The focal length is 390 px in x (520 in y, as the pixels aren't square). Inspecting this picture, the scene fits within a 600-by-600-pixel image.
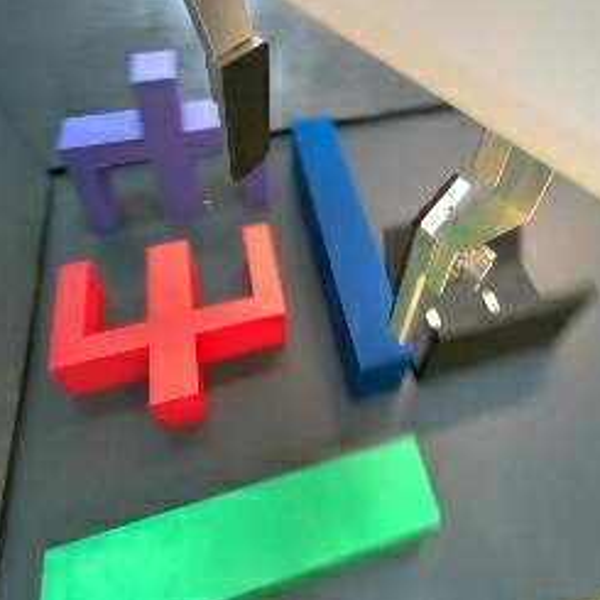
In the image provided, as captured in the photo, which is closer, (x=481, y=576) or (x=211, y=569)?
(x=211, y=569)

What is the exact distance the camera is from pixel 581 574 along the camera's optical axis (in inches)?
8.86

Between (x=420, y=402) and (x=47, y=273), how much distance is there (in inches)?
11.96

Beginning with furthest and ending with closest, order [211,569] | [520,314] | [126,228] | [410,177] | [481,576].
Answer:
[410,177] → [126,228] → [520,314] → [481,576] → [211,569]

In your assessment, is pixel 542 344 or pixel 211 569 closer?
pixel 211 569

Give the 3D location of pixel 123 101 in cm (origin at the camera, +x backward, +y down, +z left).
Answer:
(-36.6, -14.4, 17.0)

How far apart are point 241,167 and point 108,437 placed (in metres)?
0.17

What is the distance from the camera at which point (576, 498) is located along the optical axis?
24.4 cm

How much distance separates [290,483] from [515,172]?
16.0 cm

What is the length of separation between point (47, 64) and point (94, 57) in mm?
41

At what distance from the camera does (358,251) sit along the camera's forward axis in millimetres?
284

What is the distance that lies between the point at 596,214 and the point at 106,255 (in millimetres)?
448

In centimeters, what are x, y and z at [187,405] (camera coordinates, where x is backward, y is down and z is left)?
(-24.2, 5.0, 7.2)

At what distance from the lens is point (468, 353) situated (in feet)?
0.87

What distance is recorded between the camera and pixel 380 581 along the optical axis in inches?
8.61

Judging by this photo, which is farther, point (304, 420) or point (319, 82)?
point (319, 82)

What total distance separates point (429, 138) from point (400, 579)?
1.061ft

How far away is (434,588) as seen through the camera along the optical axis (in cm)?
21.8

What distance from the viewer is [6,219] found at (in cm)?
30.0

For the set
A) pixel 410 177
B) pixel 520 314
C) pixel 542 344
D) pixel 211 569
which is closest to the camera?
pixel 211 569

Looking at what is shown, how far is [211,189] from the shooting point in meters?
0.36

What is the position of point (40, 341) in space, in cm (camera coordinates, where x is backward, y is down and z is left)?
(-28.2, 2.3, 19.5)

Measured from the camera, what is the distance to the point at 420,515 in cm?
20.2
